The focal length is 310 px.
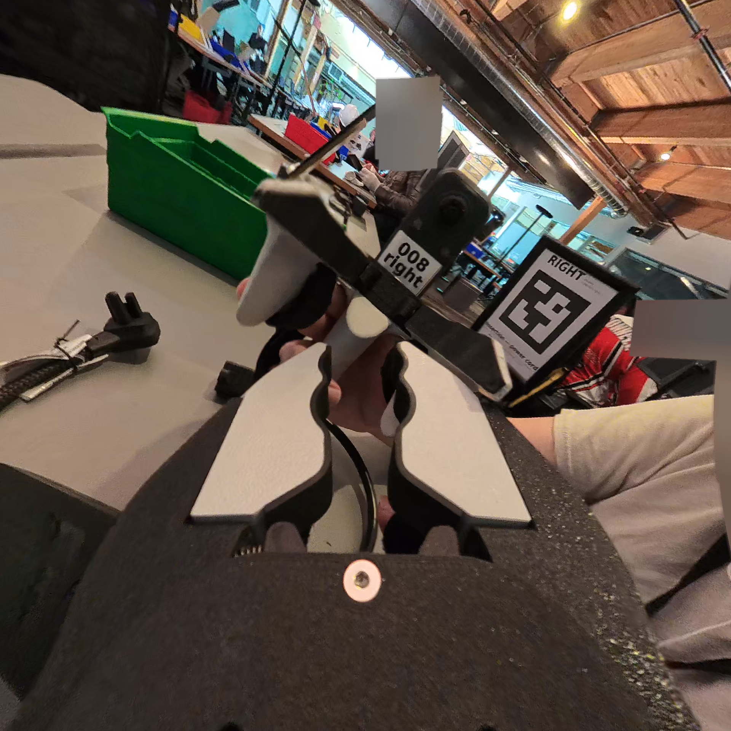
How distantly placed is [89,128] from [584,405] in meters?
2.199

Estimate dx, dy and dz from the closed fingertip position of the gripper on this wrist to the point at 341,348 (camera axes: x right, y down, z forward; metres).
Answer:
(-0.011, 0.000, 0.009)

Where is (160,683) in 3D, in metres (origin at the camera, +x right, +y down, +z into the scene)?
(-0.026, 0.041, 0.039)

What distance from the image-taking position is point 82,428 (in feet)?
0.639

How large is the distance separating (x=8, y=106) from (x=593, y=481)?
0.883 m

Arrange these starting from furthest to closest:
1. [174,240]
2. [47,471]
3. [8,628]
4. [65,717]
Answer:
[174,240] > [47,471] > [8,628] > [65,717]

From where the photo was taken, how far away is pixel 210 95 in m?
3.766

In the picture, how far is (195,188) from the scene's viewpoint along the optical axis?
350 millimetres

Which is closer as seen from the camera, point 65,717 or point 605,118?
point 65,717

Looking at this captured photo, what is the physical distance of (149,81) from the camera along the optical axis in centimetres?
110.8

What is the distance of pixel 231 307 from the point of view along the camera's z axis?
0.373 meters

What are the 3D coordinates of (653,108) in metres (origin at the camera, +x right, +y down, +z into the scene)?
(3.772, -3.368, 4.022)

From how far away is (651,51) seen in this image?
9.997 feet

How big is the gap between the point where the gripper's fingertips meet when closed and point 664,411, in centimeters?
38.2

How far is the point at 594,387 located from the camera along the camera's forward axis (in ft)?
5.768

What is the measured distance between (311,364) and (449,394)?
4.8 centimetres

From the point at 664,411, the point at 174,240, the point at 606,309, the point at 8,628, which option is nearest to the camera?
the point at 8,628

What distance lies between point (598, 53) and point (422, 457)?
5.851 meters

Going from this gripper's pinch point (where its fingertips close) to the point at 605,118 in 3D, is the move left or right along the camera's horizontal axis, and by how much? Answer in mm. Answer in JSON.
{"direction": "right", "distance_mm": 3627}

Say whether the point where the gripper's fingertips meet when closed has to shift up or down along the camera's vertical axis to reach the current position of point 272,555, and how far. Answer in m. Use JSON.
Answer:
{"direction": "down", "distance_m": 0.041}

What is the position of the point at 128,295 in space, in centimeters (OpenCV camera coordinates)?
(-18.2, -5.4, 23.5)

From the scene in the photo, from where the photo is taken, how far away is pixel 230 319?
0.355 meters

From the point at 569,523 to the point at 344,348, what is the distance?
0.111 m

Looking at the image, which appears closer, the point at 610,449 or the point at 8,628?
the point at 8,628

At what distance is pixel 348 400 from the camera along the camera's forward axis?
0.204 meters

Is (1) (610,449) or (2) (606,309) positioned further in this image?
(2) (606,309)

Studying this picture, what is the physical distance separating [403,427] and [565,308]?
0.781 meters
